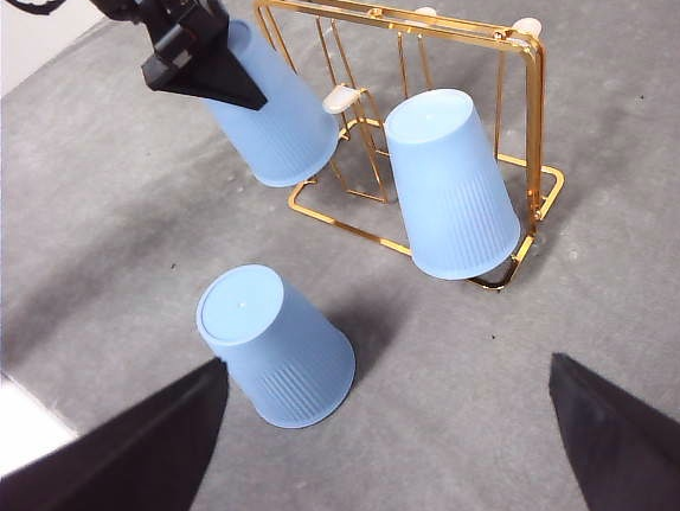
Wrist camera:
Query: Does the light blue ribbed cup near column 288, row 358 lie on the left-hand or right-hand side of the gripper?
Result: left
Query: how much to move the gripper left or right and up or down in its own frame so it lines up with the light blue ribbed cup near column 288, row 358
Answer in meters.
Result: left 0.063 m / down 0.114 m
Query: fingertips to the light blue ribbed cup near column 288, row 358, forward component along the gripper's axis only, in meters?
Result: 0.180 m
